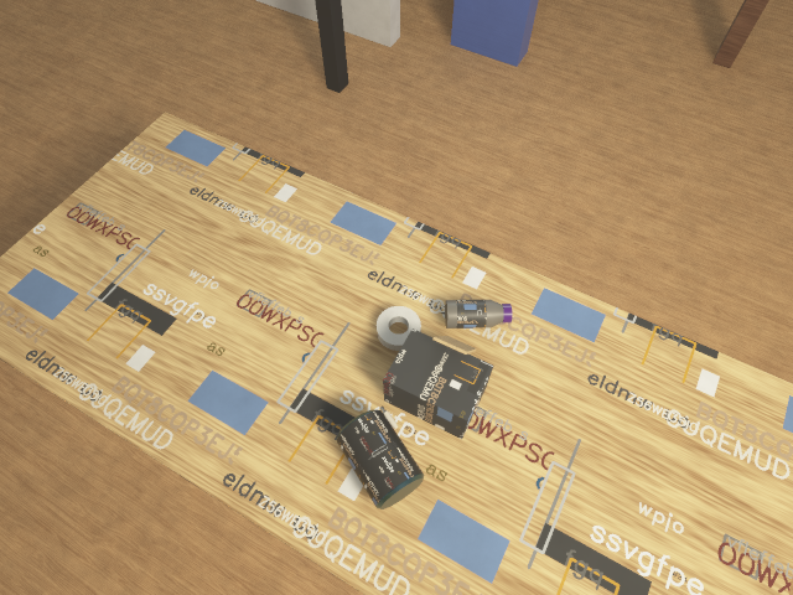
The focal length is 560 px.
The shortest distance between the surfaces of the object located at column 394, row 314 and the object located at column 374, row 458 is 11.6 cm.
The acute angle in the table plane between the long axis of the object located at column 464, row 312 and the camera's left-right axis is 1°.
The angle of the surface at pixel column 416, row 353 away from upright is 90°.
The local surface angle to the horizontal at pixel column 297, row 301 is 0°.
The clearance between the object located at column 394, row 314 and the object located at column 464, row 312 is 4.0 cm.
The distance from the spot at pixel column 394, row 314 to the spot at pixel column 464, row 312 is 11.0 cm.
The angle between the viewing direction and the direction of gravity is 31°.
